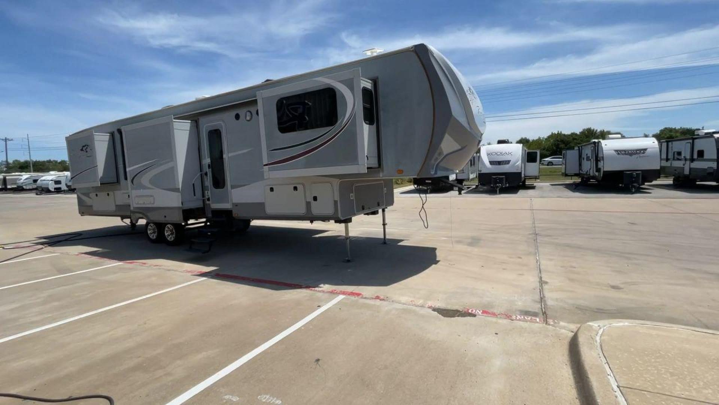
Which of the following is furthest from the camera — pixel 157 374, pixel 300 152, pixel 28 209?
pixel 28 209

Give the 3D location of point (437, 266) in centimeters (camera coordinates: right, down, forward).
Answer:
(140, 115, 678)

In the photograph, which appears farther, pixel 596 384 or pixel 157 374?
pixel 157 374

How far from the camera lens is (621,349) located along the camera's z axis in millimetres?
3258

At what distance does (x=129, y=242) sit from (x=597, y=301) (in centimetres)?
1117

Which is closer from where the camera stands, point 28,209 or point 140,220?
point 140,220

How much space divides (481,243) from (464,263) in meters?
1.94

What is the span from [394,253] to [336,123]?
3.15 meters

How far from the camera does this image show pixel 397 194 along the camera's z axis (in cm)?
2319

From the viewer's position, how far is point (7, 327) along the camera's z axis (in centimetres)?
478

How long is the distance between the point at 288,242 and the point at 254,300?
431cm

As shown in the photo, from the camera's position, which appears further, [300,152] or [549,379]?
[300,152]

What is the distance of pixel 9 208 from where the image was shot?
77.2ft

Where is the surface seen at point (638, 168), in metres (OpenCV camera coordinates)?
(13.52, -1.64, 18.20)

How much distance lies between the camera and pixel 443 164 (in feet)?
20.8

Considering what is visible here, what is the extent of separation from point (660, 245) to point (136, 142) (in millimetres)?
12044

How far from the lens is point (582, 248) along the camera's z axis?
782 cm

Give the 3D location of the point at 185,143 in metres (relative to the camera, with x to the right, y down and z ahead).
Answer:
(-3.93, -1.34, 8.52)

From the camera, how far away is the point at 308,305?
502cm

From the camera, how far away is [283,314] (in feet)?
15.6

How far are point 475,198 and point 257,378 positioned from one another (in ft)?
55.8

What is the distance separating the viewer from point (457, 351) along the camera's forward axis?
12.0 feet

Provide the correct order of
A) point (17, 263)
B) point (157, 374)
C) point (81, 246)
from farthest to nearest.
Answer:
1. point (81, 246)
2. point (17, 263)
3. point (157, 374)
